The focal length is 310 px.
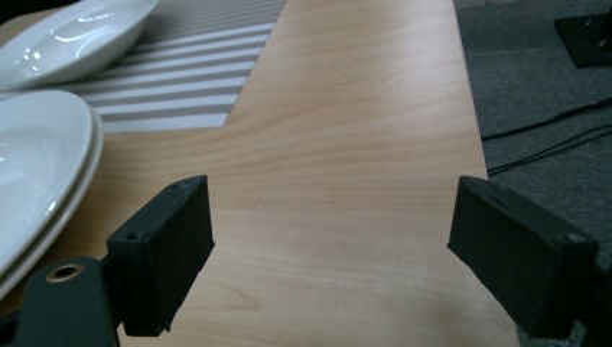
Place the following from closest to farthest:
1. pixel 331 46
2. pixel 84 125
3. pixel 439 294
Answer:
1. pixel 439 294
2. pixel 84 125
3. pixel 331 46

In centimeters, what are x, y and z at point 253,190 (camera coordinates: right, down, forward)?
(-3.1, 1.0, 18.6)

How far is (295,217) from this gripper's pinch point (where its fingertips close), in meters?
0.06

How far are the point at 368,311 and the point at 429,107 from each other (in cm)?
12.6

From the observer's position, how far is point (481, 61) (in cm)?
124.3

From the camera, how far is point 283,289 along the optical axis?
0.14m

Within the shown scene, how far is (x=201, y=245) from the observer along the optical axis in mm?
88

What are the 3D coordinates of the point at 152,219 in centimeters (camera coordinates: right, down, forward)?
(-3.5, 1.0, 7.1)

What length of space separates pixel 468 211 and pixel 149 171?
206mm

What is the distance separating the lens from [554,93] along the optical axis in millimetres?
1052

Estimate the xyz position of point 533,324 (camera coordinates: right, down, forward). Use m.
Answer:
(0.049, 0.032, 0.066)

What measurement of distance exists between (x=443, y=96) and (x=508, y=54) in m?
1.32

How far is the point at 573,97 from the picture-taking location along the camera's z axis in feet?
3.35

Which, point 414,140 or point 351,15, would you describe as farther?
point 351,15

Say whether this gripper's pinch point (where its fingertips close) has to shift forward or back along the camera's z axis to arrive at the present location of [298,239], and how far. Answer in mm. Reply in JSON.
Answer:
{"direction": "forward", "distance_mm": 46}

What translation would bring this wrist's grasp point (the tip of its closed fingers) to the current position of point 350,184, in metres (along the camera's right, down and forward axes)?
(0.015, 0.000, 0.059)

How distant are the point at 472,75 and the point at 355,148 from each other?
1.24 meters

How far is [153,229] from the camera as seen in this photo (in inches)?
2.62

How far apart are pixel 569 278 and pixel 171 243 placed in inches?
3.30

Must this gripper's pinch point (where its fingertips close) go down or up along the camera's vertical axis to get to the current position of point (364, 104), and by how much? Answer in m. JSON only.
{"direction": "up", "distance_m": 0.052}

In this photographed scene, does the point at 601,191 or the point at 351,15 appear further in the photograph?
the point at 601,191

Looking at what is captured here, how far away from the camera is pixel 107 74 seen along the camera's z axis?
34.3cm

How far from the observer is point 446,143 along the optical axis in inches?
6.78

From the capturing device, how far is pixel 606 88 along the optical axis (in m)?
1.01

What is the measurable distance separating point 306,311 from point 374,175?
0.255 feet

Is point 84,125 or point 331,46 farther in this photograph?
point 331,46

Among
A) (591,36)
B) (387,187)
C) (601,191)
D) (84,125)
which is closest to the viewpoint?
(387,187)
